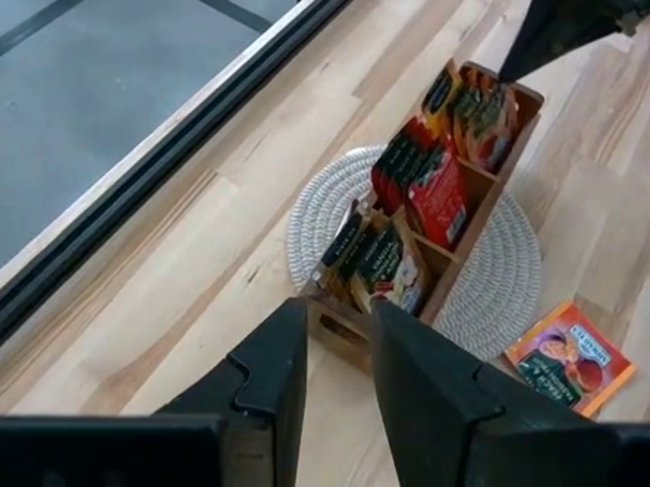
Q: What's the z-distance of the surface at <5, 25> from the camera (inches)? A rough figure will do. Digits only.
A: 62
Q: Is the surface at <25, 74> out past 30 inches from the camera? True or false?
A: true
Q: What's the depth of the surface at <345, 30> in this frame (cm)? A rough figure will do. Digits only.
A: 49
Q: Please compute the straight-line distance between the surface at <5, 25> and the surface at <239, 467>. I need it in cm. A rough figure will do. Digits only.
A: 205
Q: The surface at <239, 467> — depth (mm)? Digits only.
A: 39
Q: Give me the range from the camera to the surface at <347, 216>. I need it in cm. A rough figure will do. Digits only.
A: 30
